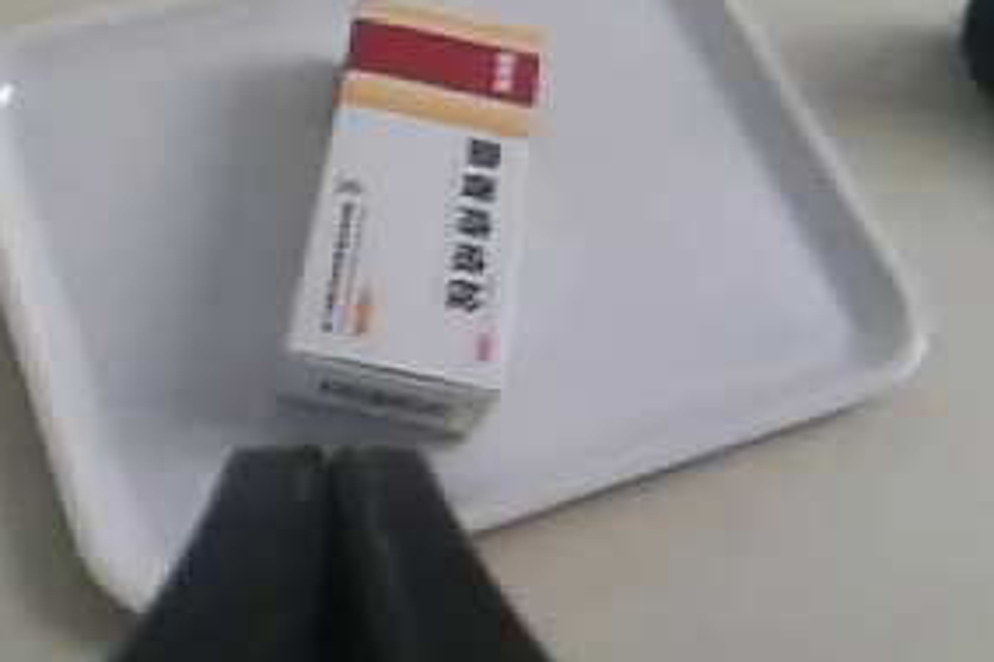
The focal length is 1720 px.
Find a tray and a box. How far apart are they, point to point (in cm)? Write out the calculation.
Tray: pixel (719, 299), depth ≈ 51.6 cm
Box: pixel (407, 299), depth ≈ 46.7 cm
Difference in the image plane ≈ 9.6 cm
Depth difference = 51.6 - 46.7 = 4.9 cm
Distance = √(difference in the image plane² + depth difference²) = √(9.6² + 4.9²) = 10.8 cm
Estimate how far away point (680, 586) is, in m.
0.47
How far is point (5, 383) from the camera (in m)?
0.47
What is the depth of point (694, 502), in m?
0.48
